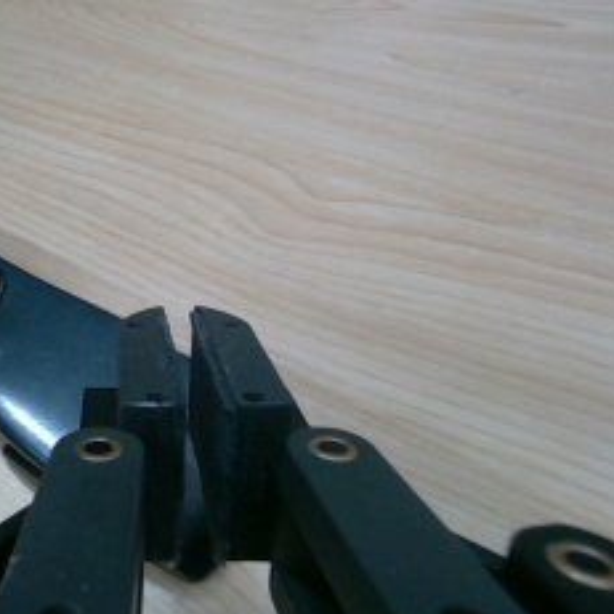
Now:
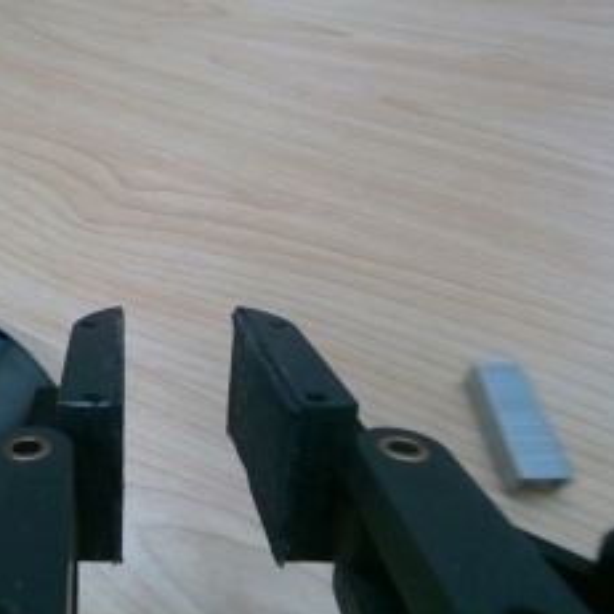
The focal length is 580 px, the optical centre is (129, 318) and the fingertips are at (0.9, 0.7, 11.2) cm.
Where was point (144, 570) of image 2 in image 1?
out of view
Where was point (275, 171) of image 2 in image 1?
[497, 180]
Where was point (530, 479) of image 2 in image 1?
out of view
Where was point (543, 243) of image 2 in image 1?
out of view
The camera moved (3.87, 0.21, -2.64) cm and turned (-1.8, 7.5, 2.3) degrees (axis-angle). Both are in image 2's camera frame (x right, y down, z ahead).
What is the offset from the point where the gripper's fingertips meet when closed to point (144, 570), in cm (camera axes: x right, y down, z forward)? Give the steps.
In image 1: out of view, so can't triangulate
Depth: about 14.5 cm
Right of the camera = (x - centre x) * depth / focal length = (144 - 129) * 14.5 / 580 = 0.4 cm
Down from the camera = (y - centre y) * depth / focal length = (570 - 318) * 14.5 / 580 = 6.3 cm
Offset = (right, down, depth) - fingertips = (0.4, 6.3, 14.5) - (0.9, 0.7, 11.2) = (-0.5, 5.6, 3.3) cm
Would the fingertips close on that exact spot? no
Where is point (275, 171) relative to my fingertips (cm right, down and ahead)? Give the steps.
In image 1: (497, 180)
Lens distortion: small
Without the rotation = (497, 180) rotated by (1.8, -7.5, -2.3) degrees = (395, 158)
Shift in x = 395 - 275 = 120 px
Pixels from centre = 395 - 129 = 266 px
Depth = (focal length * move right - pixels from centre * move ahead) / shift = (580 * 3.87 - 266 * (-2.64)) / 120 = (2244.6 - (-702.24)) / 120 = 2946.84 / 120 = 24.6 cm
Right of the camera = (x - centre x) * depth / focal length = (275 - 129) * 24.6 / 580 = 6.2 cm
Down from the camera = (y - centre y) * depth / focal length = (171 - 318) * 24.6 / 580 = -6.2 cm
Offset = (right, down, depth) - fingertips = (6.2, -6.2, 24.6) - (0.9, 0.7, 11.2) = (5.3, -6.9, 13.4) cm
Would the fingertips close on that exact spot? no
